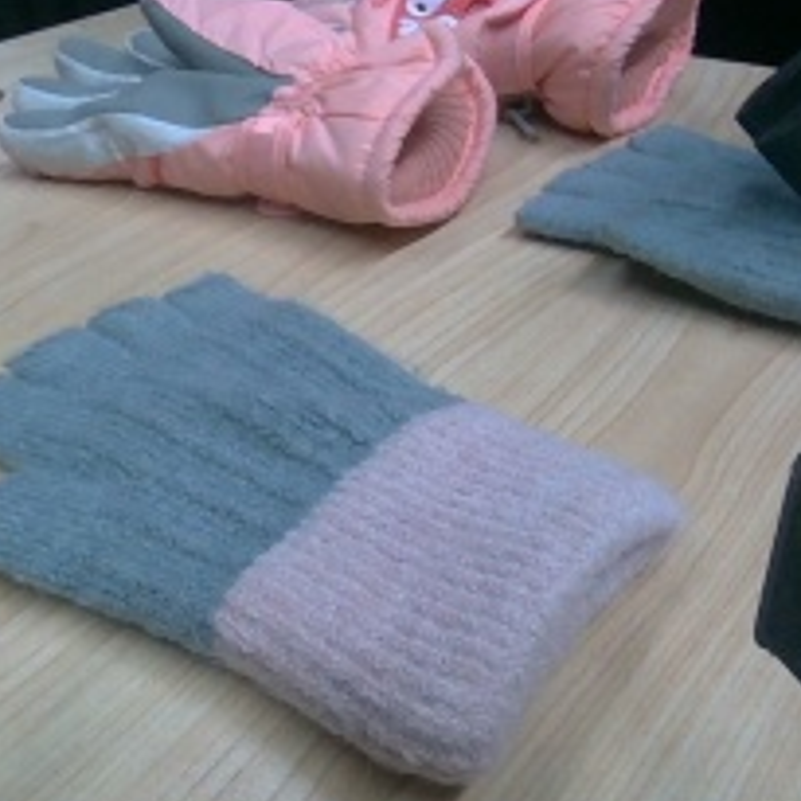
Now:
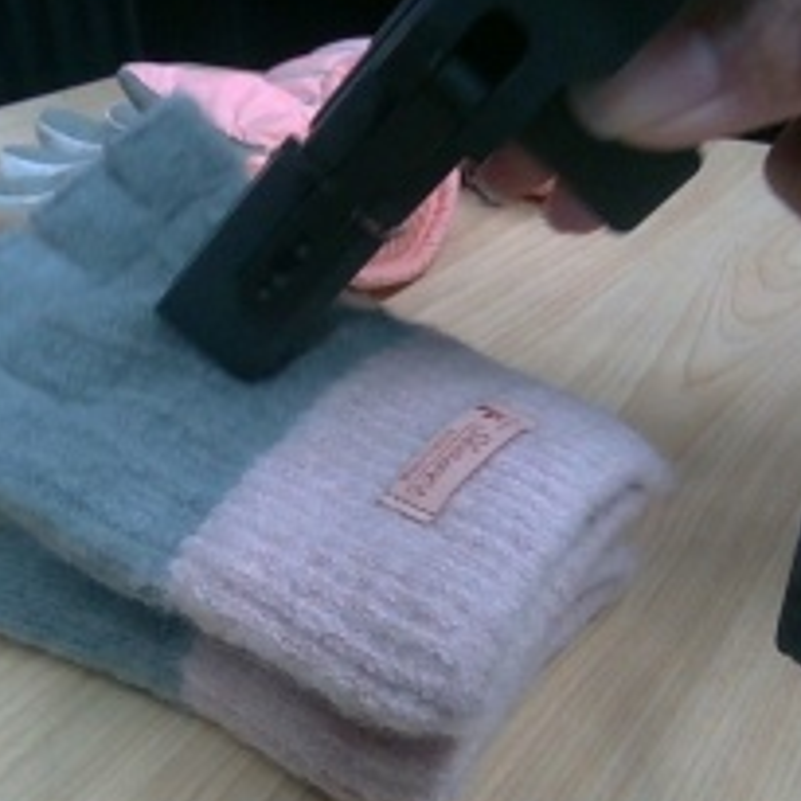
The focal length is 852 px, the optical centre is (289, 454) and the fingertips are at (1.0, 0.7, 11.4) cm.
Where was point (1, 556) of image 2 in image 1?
[28, 505]
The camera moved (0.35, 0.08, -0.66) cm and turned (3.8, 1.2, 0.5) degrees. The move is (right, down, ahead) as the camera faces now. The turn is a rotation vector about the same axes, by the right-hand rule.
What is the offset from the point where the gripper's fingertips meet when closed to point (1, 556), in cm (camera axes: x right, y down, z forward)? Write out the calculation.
Same point in image 1: (28, 505)
Lens distortion: small
Corrected for the turn = (28, 505) rotated by (-3.8, -1.2, -0.5) degrees = (7, 565)
Disparity in y = 565 - 556 = 9 px, too small to triangulate
Depth: about 17.7 cm
Right of the camera = (x - centre x) * depth / focal length = (1 - 289) * 17.7 / 852 = -6.0 cm
Down from the camera = (y - centre y) * depth / focal length = (556 - 454) * 17.7 / 852 = 2.1 cm
From the fingertips = (right, down, depth) - fingertips = (-6.0, 2.1, 17.7) - (1.0, 0.7, 11.4) = (-7.0, 1.4, 6.3) cm
Would the fingertips close on that exact spot? no
